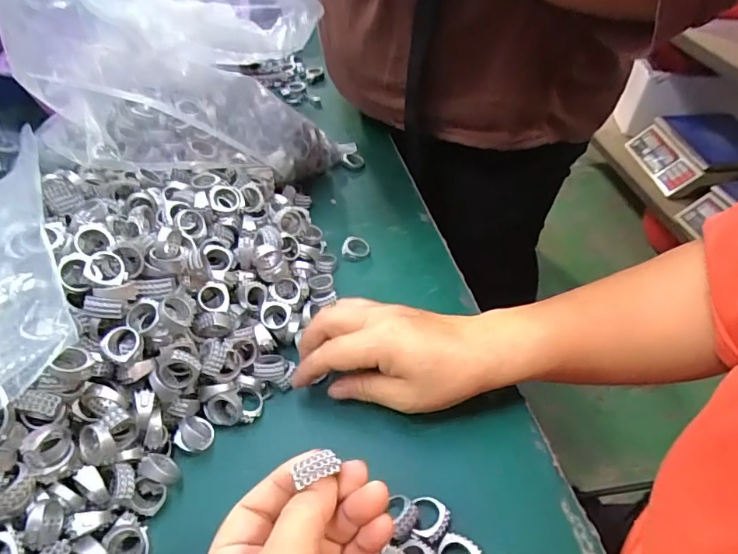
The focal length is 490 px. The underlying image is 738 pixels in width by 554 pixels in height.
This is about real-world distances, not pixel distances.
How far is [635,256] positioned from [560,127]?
1074mm

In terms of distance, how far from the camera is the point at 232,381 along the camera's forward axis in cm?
33.4

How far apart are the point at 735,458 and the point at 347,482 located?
153 mm

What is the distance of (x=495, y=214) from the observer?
65.4 cm

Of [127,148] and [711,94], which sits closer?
[127,148]

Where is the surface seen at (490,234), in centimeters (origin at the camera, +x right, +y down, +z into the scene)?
(16.6, -5.8, 68.0)

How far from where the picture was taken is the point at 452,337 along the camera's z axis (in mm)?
308

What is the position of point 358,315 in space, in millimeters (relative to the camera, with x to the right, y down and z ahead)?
(-7, 25, 324)

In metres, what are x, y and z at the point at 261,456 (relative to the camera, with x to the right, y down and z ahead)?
(-0.073, 0.122, 0.328)

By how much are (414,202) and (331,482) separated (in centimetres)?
33.8

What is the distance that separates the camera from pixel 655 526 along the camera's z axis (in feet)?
0.72

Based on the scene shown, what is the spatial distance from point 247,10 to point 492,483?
0.49 metres

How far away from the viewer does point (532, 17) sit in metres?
0.43

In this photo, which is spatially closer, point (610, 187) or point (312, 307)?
point (312, 307)

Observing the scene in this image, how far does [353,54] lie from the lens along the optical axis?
50.9 centimetres

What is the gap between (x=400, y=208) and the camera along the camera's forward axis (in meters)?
0.50

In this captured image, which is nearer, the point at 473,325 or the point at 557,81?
the point at 473,325

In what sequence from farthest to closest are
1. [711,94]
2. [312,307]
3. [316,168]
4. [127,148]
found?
1. [711,94]
2. [316,168]
3. [127,148]
4. [312,307]

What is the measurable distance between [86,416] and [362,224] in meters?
0.28

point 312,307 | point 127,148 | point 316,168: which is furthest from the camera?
point 316,168

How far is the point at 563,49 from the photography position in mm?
452

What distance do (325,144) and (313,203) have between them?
0.299ft

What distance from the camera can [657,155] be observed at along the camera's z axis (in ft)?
4.22
